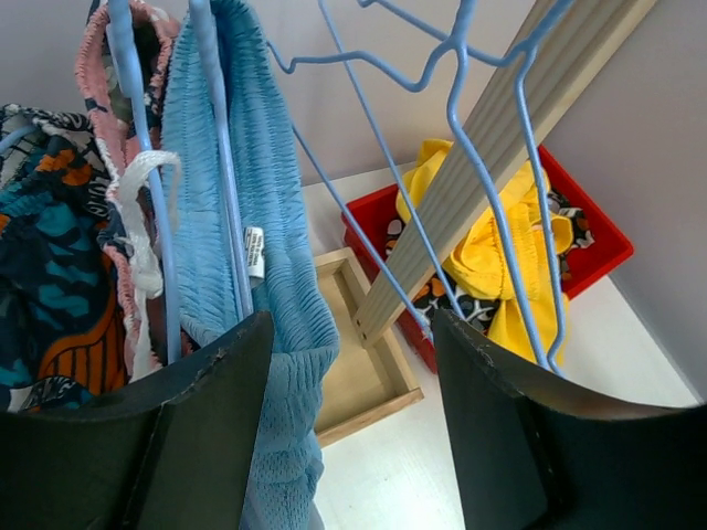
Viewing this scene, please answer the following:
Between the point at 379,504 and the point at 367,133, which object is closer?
the point at 379,504

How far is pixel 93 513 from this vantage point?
0.06 meters

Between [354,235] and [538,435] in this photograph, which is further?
[354,235]

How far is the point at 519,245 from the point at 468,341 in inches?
18.19

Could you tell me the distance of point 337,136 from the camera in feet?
2.16

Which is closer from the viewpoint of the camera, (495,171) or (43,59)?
(495,171)

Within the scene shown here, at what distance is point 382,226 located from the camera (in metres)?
0.67

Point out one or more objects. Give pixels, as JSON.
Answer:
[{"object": "blue hanger", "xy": [219, 133]}]

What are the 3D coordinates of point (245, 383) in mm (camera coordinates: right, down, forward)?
(-30, 31, 114)

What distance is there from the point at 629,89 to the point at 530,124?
64.8cm

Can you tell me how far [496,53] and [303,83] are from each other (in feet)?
1.02

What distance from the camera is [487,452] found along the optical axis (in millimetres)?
91

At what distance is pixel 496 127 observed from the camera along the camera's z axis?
0.867 ft

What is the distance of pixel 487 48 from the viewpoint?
0.62m

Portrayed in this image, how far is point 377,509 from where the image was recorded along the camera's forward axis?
0.52m

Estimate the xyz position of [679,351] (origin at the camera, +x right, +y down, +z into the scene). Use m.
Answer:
(0.568, 0.151, 0.751)

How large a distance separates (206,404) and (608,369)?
29.98 inches

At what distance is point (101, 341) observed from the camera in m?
0.28
